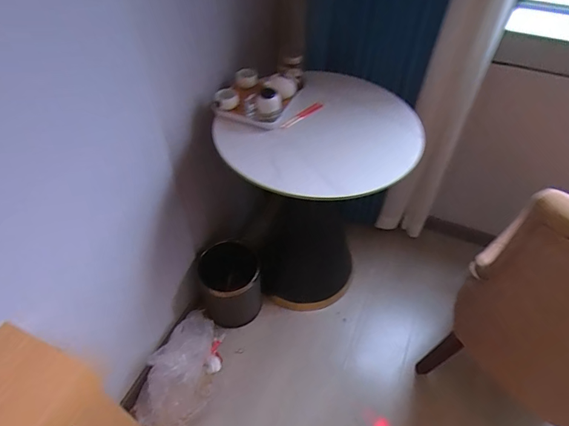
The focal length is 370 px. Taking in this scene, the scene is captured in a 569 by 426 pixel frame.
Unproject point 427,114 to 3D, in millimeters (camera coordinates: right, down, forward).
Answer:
(419, -289, 1082)

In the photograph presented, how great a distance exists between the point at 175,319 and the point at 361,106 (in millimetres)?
984

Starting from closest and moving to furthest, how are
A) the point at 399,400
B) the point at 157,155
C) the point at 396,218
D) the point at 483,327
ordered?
the point at 157,155 → the point at 483,327 → the point at 399,400 → the point at 396,218

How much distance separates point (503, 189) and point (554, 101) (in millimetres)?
393

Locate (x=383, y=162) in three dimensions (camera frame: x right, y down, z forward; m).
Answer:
(0.291, -0.148, 1.079)

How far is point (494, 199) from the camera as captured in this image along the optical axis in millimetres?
1626

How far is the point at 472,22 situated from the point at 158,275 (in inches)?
46.15

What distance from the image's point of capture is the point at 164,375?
1101 mm

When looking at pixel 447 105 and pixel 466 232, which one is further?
pixel 466 232

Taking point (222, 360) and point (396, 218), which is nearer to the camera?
point (222, 360)

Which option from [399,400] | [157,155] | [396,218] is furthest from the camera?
[396,218]

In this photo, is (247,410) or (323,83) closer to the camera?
(323,83)

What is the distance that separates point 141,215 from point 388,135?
28.96 inches

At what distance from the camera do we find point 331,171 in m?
1.065

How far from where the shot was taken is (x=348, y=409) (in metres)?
1.222

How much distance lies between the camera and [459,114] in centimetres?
107.7

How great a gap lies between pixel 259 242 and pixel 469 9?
0.964m

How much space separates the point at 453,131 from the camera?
1.126 metres

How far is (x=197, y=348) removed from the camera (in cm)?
118.0

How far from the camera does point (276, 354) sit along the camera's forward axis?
1.360 m

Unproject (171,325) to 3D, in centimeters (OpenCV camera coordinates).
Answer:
(-41.9, 41.4, 135.6)

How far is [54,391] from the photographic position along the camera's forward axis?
0.606 metres

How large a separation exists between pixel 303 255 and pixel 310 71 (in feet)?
2.262
